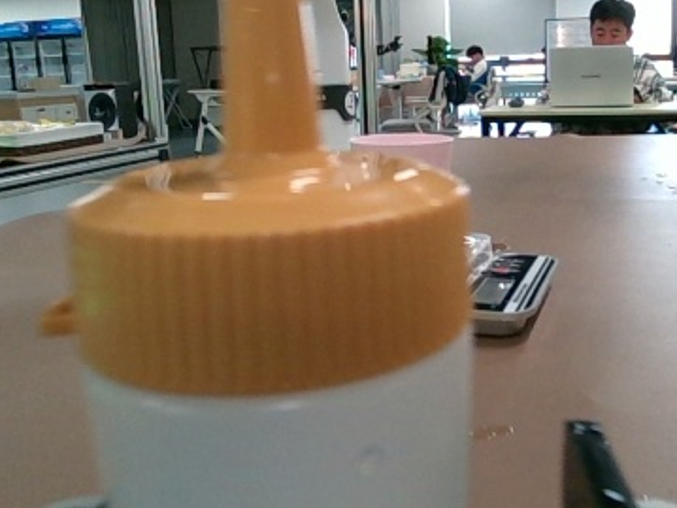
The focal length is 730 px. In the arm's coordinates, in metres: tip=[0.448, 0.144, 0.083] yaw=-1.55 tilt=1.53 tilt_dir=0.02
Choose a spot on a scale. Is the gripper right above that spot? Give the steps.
Scale: at (508, 287)
Spot straight below the gripper: below the picture
Gap right in the picture ≈ 0.058 m
Gap up in the picture ≈ 0.334 m
Picture right, in the arm's axes = (cos(yaw), sin(yaw)) = (cos(-1.55), sin(-1.55)) = (0.021, -1.000)
Picture up, in the arm's axes = (-sin(yaw), cos(yaw)) = (1.000, 0.021)
Move = gap right * picture right + gap up * picture up = 0.058 * (0.021, -1.000) + 0.334 * (1.000, 0.021) = (0.335, -0.051) m
Target = tip + move = (0.448, 0.144) + (0.335, -0.051) = (0.783, 0.093) m
Length of the move = sqrt(0.335^2 + (-0.051)^2) = 0.339 m
Lined up (within 0.02 m)? 0.339 >= 0.02, so no
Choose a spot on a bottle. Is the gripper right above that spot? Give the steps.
Bottle: at (270, 306)
Spot straight below the gripper: below the picture
Gap right in the picture ≈ -0.005 m
Gap up in the picture ≈ -0.082 m (as if seen from straight overhead; perspective puts the point's pixel above the landing spot)
Picture right, in the arm's axes = (cos(yaw), sin(yaw)) = (cos(-1.55), sin(-1.55)) = (0.021, -1.000)
Picture up, in the arm's axes = (-sin(yaw), cos(yaw)) = (1.000, 0.021)
Move = gap right * picture right + gap up * picture up = -0.005 * (0.021, -1.000) + (-0.082) * (1.000, 0.021) = (-0.082, 0.003) m
Target = tip + move = (0.448, 0.144) + (-0.082, 0.003) = (0.366, 0.147) m
Length of the move = sqrt((-0.082)^2 + 0.003^2) = 0.082 m
Lined up (within 0.02 m)? 0.082 >= 0.02, so no
